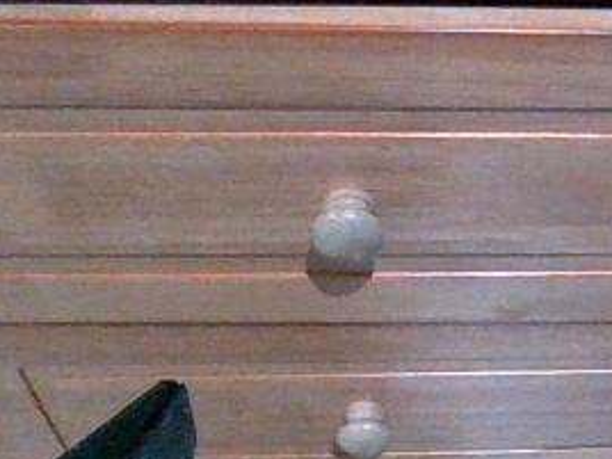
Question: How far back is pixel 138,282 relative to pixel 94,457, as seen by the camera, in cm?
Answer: about 26.2 cm

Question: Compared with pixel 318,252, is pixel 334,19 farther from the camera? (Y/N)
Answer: N

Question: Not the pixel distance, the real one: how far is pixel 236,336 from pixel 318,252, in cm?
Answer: about 6.6 cm

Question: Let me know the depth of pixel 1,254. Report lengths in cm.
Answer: about 34.9 cm

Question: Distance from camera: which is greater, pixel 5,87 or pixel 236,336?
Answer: pixel 236,336

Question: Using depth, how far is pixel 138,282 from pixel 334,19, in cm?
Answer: about 13.9 cm

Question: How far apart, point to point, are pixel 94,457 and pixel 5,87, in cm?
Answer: about 21.9 cm

